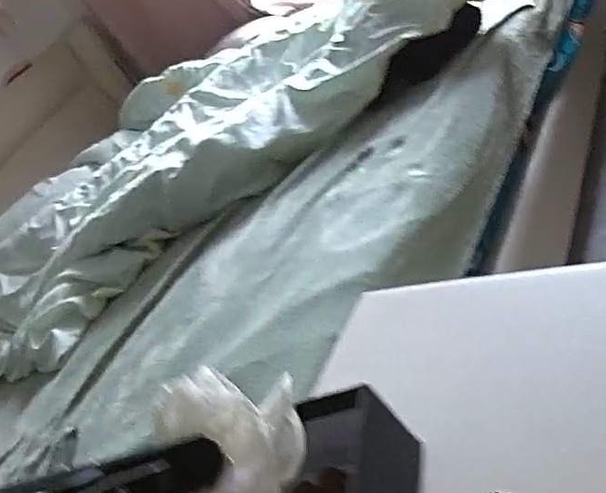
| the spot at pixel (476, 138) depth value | 624 mm |
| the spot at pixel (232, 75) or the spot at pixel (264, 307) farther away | The spot at pixel (232, 75) |
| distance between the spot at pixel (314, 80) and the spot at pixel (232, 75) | 552 mm |
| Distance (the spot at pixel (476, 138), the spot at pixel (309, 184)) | 204 mm |
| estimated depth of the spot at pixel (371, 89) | 758 mm |
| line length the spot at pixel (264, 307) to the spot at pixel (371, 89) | 383 mm |
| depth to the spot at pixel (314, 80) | 798 mm |
